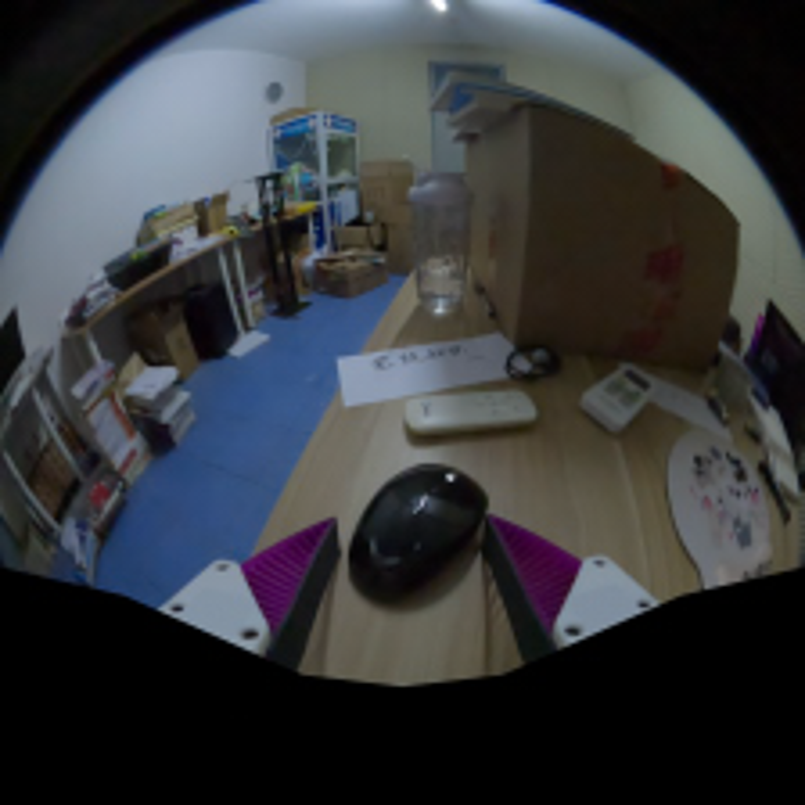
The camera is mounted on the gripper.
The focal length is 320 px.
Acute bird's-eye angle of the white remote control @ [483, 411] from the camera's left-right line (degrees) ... 3 degrees
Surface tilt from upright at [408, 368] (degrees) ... 89 degrees
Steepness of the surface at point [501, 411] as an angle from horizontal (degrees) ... 2 degrees
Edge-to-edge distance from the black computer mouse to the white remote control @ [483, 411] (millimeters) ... 67 mm
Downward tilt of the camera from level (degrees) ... 40 degrees
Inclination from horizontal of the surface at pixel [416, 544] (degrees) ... 29 degrees
